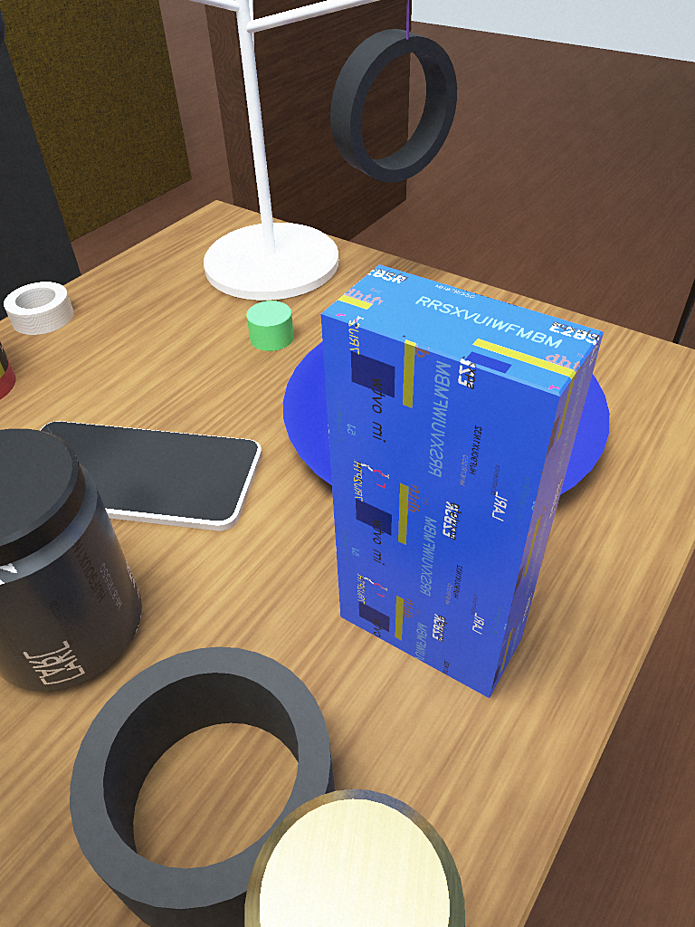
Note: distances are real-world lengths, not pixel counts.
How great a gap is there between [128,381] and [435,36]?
14.777 feet

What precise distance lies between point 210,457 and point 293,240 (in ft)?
0.913

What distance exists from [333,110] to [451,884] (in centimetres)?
46.7

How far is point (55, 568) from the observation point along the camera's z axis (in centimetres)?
29.9

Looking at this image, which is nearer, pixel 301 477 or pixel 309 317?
pixel 301 477

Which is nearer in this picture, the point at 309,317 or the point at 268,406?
the point at 268,406

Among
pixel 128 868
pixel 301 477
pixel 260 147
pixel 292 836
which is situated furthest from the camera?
pixel 260 147

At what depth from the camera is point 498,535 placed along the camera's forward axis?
10.48 inches

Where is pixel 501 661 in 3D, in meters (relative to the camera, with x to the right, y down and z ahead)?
(0.072, 0.092, 0.331)

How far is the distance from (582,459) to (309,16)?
1.138 ft

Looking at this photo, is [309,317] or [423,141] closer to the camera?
[423,141]

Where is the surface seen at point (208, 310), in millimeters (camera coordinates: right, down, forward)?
(-116, -128, 596)

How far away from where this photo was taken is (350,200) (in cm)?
239.4

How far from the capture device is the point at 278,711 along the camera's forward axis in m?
0.308

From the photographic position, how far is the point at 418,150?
533 mm

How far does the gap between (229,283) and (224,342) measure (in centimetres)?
6.8

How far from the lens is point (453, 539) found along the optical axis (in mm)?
283

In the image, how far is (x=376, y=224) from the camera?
8.440 ft

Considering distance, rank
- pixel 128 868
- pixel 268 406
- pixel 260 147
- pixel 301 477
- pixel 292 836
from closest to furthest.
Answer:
pixel 292 836 → pixel 128 868 → pixel 301 477 → pixel 268 406 → pixel 260 147

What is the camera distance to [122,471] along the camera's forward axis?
1.482 feet

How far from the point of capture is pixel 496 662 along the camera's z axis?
321 mm

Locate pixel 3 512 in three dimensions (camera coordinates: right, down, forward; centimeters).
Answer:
(-14.0, 2.0, 28.9)

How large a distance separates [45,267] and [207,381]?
573mm
